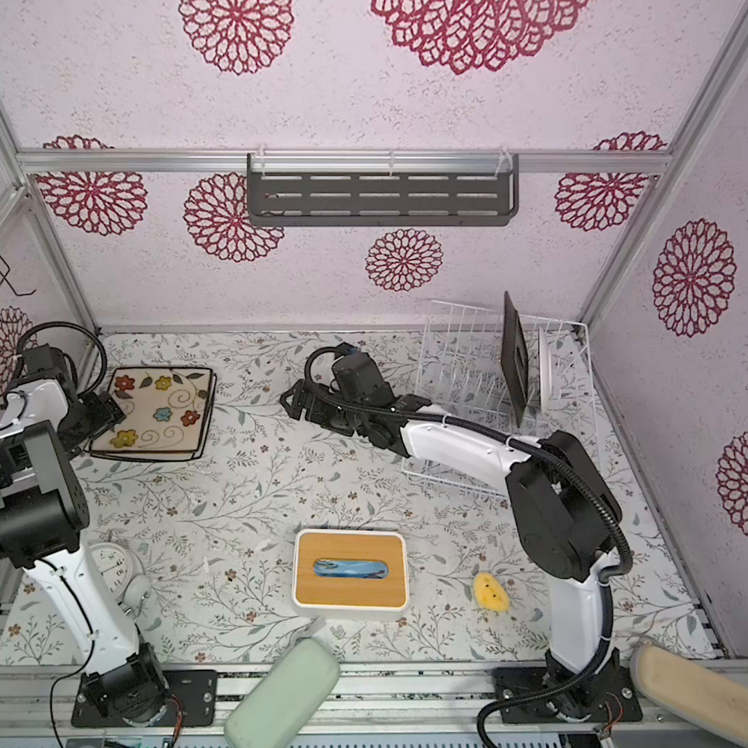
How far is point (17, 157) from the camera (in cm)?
91.7
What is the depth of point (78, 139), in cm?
92.3
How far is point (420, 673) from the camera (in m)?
0.796
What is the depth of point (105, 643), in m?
0.624
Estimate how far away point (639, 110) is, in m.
0.897
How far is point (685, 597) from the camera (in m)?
0.858
